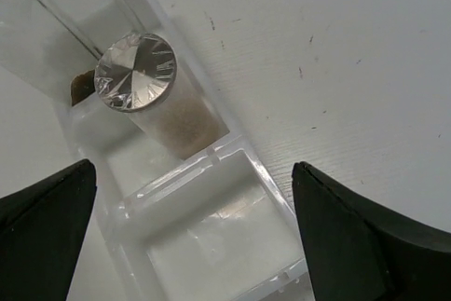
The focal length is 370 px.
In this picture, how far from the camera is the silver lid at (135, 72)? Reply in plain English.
Close to 11.2 in.

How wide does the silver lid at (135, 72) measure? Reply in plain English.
About 2.6 in.

